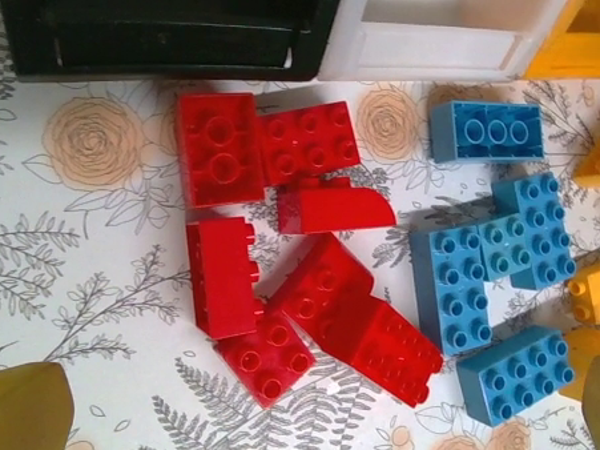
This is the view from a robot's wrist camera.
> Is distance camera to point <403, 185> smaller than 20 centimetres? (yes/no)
no
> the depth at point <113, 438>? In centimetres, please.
22.5
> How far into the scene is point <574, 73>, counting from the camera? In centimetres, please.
29.1
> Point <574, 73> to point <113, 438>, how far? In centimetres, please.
30.4
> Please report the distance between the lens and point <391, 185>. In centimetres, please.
27.8
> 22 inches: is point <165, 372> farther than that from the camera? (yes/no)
no
